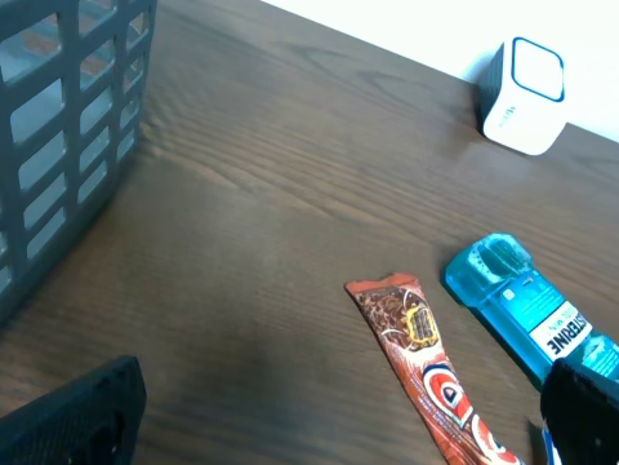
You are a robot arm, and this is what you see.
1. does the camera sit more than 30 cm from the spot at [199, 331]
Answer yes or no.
No
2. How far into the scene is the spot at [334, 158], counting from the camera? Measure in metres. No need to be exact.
0.37 m
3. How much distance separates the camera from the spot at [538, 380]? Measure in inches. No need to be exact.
11 in
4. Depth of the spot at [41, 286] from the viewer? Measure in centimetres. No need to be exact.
23 cm
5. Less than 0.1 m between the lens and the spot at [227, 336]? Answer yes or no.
No
